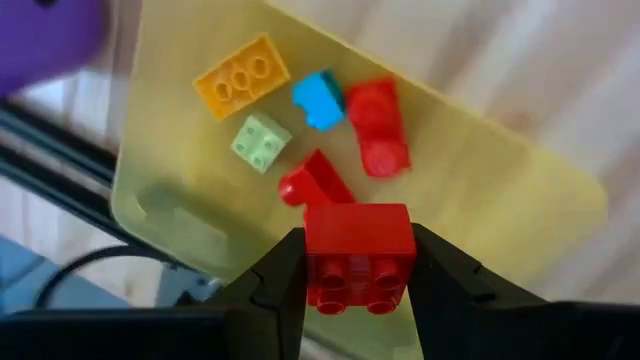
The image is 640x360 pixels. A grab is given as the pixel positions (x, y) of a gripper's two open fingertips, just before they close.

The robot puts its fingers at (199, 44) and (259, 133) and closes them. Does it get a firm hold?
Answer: No

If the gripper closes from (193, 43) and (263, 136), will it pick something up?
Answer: No

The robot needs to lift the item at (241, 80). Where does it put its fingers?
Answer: [[230, 40], [271, 110]]

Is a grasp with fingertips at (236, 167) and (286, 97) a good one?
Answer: Yes

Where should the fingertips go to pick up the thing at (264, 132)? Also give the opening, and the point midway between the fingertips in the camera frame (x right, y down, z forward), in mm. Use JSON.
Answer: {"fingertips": [[244, 163], [288, 110]], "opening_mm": 59, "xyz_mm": [-44, -34, 247]}

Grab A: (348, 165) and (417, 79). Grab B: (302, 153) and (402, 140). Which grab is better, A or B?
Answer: A

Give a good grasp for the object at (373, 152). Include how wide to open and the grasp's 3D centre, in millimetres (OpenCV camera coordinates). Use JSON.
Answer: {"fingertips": [[353, 172], [371, 64]], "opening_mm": 76, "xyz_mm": [27, -42, 222]}

